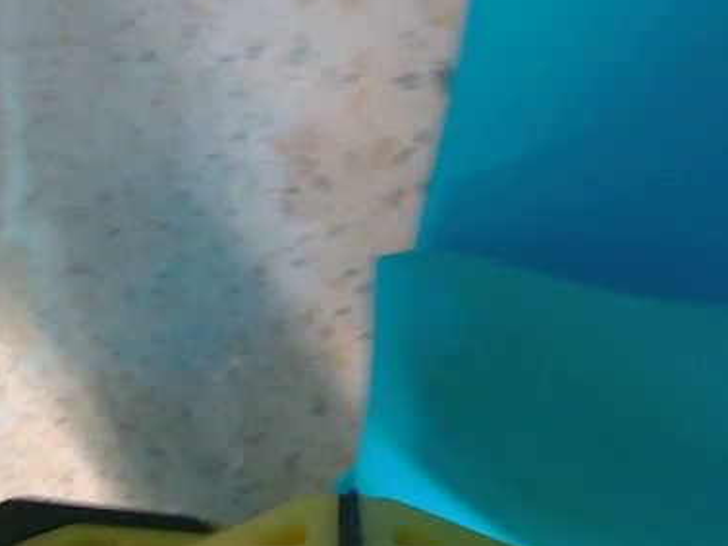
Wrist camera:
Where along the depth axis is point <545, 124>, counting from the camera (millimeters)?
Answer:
about 88 mm
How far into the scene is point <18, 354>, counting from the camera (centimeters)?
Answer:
about 21.9 cm
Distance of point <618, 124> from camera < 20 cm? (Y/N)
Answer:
Y
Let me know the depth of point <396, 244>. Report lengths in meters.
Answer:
about 0.109 m
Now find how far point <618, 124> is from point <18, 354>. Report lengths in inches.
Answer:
about 7.6 in
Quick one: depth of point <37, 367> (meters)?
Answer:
about 0.211 m
